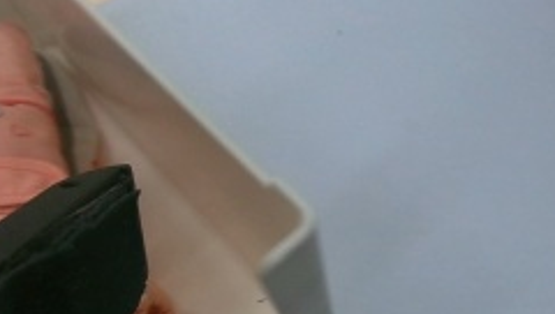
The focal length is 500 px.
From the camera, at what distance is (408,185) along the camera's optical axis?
259 millimetres

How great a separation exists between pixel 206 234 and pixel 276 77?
0.353 feet

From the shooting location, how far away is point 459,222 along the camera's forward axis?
0.24 metres

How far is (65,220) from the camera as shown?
77 millimetres

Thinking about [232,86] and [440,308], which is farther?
[232,86]

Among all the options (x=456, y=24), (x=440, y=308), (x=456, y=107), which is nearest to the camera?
(x=440, y=308)

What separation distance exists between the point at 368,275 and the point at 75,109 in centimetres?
17.6

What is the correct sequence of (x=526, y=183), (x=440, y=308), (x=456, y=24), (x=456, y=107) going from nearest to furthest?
(x=440, y=308), (x=526, y=183), (x=456, y=107), (x=456, y=24)

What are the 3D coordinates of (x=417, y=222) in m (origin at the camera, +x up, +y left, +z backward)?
(-0.034, -0.071, -0.247)

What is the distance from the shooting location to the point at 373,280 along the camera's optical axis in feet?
0.77

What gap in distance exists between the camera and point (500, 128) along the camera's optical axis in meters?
0.27

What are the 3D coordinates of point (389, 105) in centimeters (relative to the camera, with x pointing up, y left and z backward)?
(3.0, -6.5, -28.8)

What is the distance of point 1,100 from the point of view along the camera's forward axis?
218 mm

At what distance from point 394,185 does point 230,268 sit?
94 millimetres

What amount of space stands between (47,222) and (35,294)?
0.037 feet

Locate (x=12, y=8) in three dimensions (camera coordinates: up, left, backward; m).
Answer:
(0.084, 0.149, -0.321)

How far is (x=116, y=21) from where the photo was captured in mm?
351

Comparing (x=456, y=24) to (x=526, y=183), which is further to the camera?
(x=456, y=24)

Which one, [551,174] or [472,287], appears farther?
[551,174]

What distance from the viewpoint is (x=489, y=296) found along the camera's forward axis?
0.728ft

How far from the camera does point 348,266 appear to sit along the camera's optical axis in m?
0.24

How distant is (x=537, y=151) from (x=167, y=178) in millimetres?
198

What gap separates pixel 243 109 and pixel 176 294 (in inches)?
4.42
